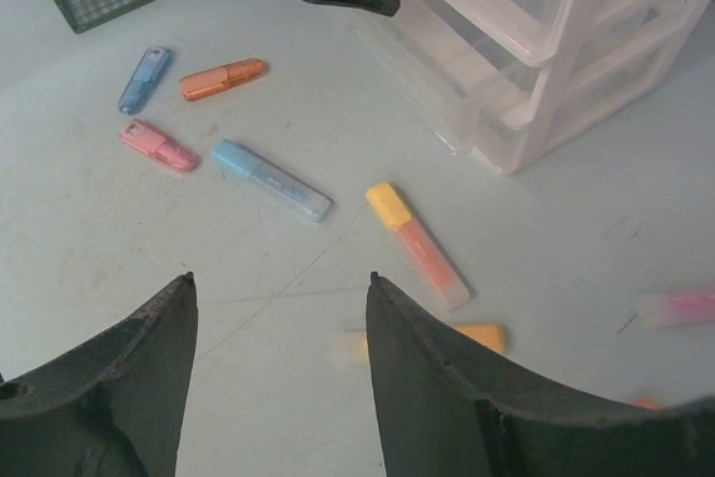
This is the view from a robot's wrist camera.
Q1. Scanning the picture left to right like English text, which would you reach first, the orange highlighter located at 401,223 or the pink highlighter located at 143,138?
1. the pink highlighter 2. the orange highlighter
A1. 1

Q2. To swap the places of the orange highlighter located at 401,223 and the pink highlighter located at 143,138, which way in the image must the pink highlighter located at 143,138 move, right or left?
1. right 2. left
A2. 1

